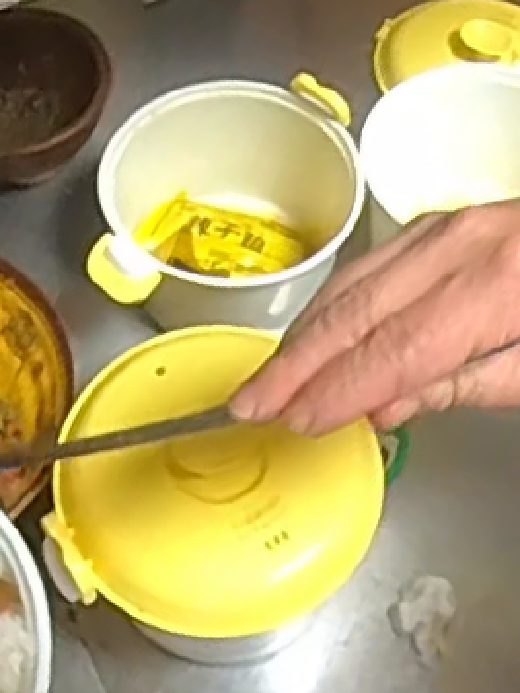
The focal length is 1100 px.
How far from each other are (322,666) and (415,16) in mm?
548

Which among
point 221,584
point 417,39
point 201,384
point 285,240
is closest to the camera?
point 221,584

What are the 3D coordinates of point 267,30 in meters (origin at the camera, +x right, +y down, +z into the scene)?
(0.008, -0.300, 1.022)

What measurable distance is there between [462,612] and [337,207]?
0.302 meters

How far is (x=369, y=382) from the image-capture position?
35.5 cm

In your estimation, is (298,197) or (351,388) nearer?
(351,388)

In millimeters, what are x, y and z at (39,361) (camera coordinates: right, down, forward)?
(-145, 9, 724)

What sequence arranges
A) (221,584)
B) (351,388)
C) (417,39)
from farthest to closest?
(417,39)
(221,584)
(351,388)

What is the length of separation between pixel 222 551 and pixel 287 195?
33.7 cm

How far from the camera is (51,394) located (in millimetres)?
721

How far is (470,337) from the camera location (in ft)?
1.157

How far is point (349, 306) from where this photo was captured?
1.218 feet

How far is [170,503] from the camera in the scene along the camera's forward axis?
580 mm

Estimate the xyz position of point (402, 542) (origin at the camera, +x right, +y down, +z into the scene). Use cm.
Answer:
(8.8, 12.0, 71.4)

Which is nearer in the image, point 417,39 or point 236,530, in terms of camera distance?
point 236,530

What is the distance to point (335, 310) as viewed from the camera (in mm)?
373

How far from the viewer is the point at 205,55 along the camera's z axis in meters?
1.035

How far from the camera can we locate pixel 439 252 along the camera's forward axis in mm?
364

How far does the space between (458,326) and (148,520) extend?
0.893ft

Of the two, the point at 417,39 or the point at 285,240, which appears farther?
the point at 417,39

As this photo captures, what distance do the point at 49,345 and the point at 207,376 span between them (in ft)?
0.466

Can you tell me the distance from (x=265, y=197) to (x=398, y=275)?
476 millimetres

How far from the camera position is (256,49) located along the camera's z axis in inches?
40.79
